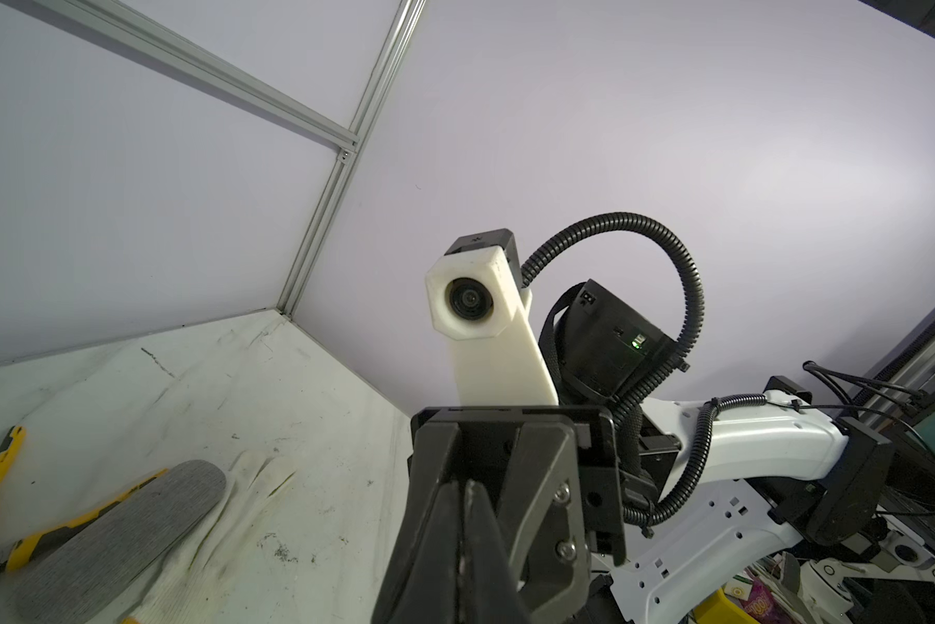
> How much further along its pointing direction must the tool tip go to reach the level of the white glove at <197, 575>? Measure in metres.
0.134 m
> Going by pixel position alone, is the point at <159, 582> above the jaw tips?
no
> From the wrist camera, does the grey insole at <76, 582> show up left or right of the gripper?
left
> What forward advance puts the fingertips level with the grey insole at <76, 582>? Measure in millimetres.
99 mm
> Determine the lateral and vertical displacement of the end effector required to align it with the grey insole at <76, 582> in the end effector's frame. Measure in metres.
left 0.306 m and down 0.219 m
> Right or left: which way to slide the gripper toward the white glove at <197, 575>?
left
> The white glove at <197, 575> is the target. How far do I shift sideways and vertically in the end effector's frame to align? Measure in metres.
left 0.252 m and down 0.277 m
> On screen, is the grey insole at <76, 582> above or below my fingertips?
below
